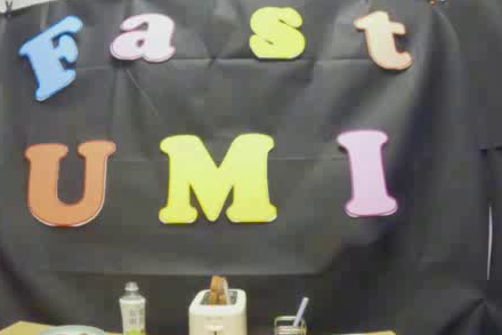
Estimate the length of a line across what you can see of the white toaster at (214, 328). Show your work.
Actual size ~ 12.4 cm
Edge pixels: (188, 328), (245, 328)
Size in pixels = 245 - 188 = 57 px
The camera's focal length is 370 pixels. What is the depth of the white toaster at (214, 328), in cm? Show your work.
Distance from the camera = focal length * actual size / size in pixels = 370 * 12.4 / 57 = 80.5 cm
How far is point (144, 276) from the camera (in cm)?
107.9
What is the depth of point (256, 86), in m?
1.119
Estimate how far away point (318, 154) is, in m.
1.089
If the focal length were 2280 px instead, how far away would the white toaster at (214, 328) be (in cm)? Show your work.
Distance from the camera = focal length * actual size / size in pixels = 2280 * 12.4 / 57 = 496.0 cm
